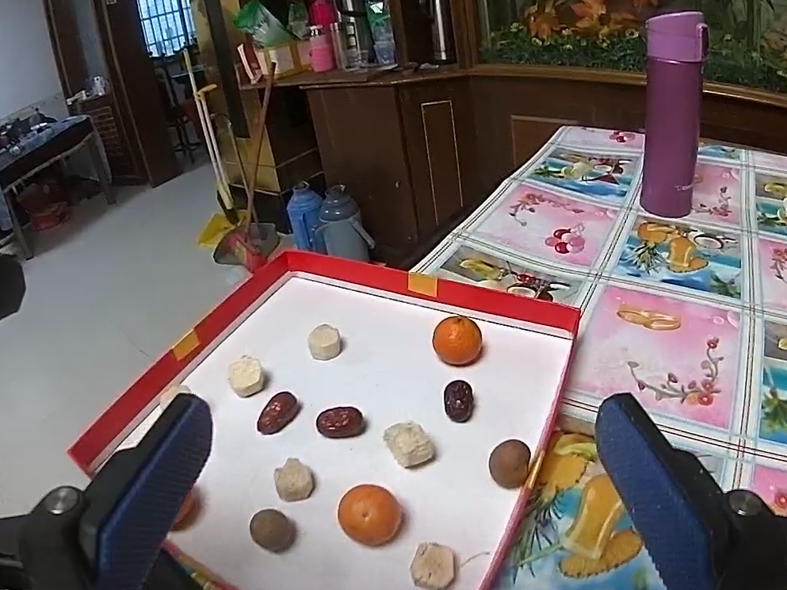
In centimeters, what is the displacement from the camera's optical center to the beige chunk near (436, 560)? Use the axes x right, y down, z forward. [1.7, 14.0, 20.2]
